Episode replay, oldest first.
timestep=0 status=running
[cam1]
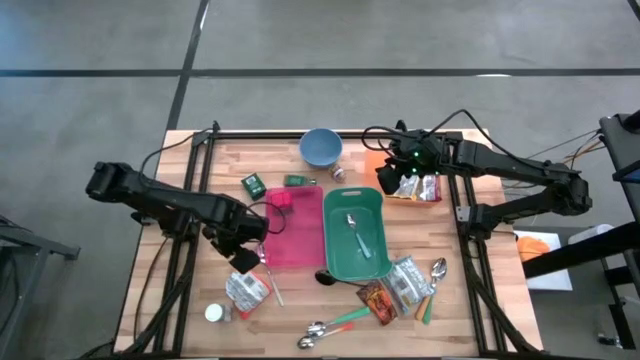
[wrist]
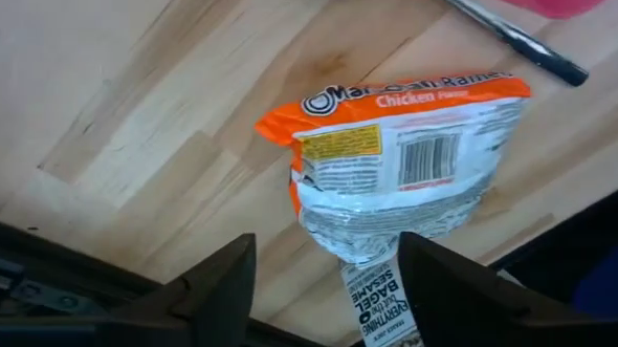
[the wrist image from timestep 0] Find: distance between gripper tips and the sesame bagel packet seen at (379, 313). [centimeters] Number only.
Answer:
12.0
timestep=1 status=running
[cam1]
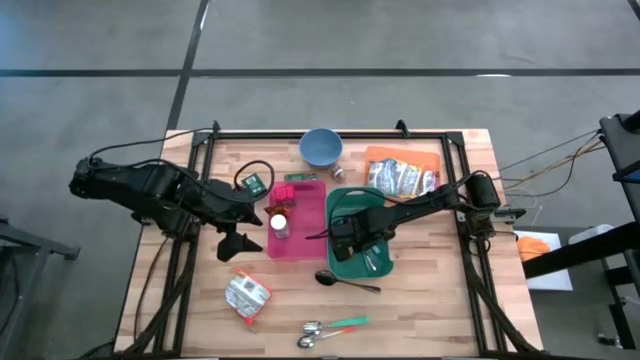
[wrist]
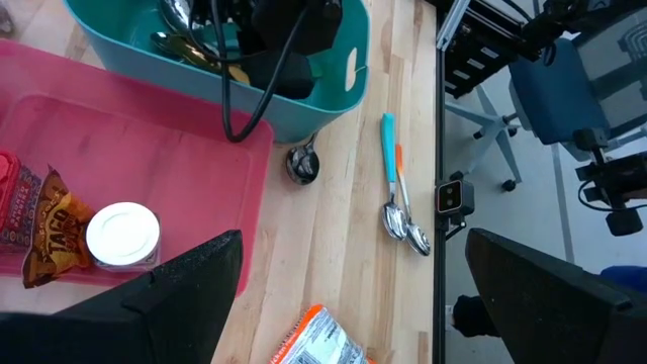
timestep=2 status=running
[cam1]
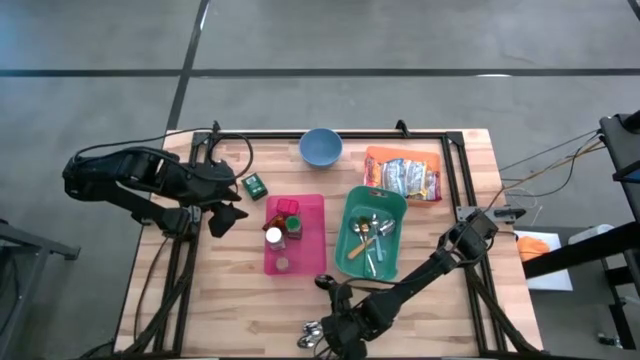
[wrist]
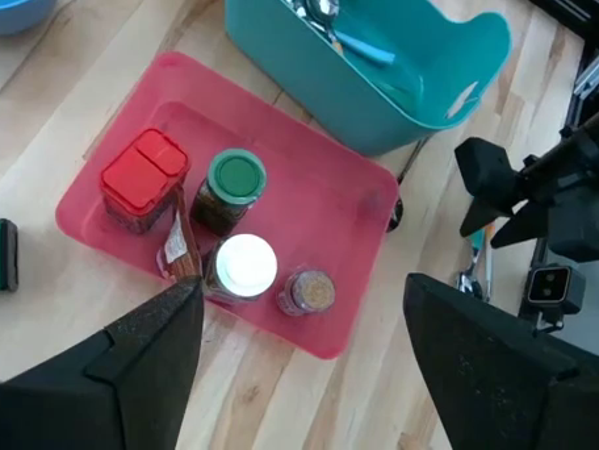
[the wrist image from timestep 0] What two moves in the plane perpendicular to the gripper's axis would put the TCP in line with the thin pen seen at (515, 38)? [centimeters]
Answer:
right by 9.8, then up by 6.8
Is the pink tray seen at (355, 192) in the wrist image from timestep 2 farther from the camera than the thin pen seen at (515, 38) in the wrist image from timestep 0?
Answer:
yes
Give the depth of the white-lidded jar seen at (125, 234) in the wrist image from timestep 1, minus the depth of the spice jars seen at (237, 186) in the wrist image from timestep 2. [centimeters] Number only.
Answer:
-9.2
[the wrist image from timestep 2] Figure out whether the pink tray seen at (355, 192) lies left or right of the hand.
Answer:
right
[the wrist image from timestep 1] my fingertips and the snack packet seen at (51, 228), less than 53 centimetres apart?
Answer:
yes
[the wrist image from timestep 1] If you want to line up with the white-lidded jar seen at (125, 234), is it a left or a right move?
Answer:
left
